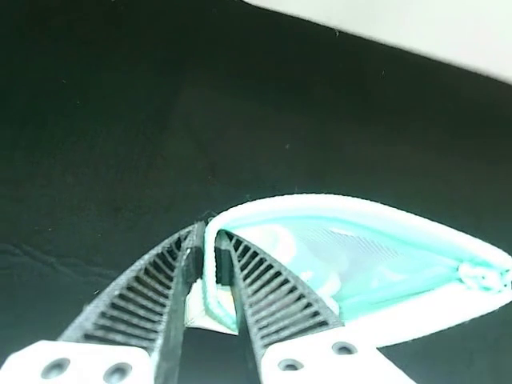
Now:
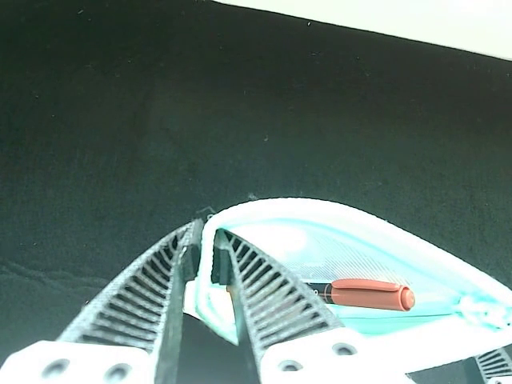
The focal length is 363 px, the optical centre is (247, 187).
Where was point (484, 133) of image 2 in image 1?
[511, 185]
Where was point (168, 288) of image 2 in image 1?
on the gripper
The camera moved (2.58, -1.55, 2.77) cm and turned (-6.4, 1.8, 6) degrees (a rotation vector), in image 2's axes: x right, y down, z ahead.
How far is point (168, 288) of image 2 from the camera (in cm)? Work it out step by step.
In image 1: it moves with the camera, so can't triangulate
Depth by eye ≈ 10.1 cm
